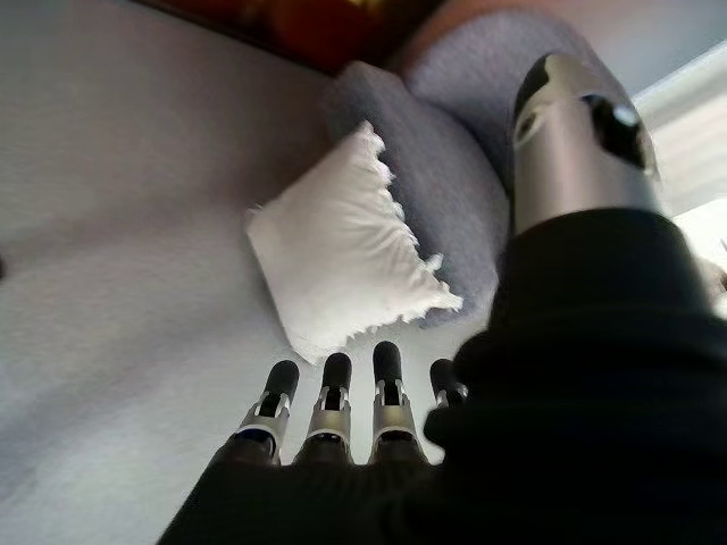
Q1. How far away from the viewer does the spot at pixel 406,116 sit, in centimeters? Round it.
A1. Seen from the camera, the spot at pixel 406,116 lies at a depth of 86 cm.

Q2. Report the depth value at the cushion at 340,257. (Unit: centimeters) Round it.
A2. From where the picture was taken, the cushion at 340,257 is about 72 cm away.

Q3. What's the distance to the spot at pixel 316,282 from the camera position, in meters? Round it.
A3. Looking through the camera, the spot at pixel 316,282 is about 0.76 m away.

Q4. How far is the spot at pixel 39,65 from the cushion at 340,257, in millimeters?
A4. Measured in 3D, the distance from the spot at pixel 39,65 to the cushion at 340,257 is 765 mm.

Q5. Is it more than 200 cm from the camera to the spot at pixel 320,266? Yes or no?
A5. No

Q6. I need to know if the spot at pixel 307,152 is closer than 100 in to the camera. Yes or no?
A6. Yes

